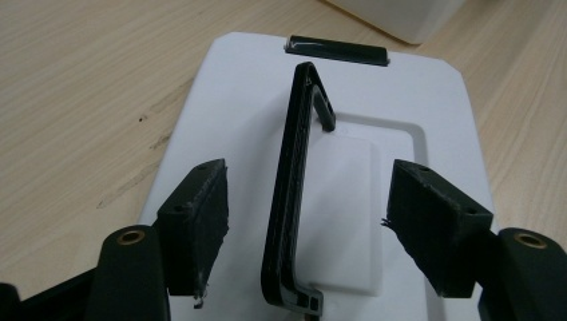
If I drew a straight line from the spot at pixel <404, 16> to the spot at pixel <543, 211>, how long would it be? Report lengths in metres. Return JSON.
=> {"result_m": 0.165}
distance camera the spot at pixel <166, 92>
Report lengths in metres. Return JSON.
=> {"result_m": 0.209}
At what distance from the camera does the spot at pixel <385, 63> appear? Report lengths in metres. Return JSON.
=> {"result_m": 0.194}
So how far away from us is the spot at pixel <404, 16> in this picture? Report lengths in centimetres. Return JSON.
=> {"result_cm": 22.4}
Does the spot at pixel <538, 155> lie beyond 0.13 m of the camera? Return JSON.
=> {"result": true}
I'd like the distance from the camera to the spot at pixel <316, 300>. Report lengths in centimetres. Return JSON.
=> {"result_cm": 11.8}
